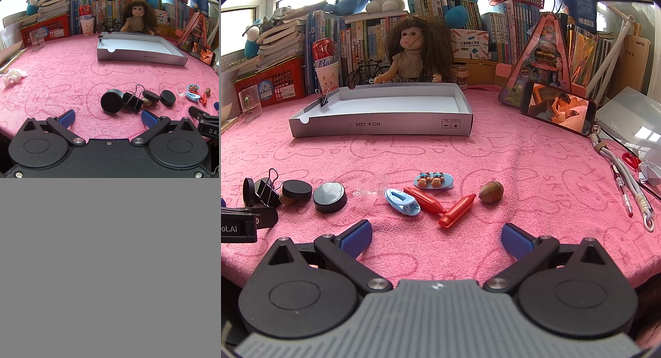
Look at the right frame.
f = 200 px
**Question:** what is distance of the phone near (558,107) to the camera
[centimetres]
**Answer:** 36.4cm

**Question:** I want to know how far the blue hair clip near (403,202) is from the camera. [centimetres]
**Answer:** 16.8cm

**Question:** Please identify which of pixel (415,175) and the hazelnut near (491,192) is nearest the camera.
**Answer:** the hazelnut near (491,192)

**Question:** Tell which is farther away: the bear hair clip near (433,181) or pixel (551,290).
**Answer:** the bear hair clip near (433,181)

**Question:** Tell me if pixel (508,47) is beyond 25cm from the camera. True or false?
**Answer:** true

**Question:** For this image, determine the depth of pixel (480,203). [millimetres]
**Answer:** 187mm

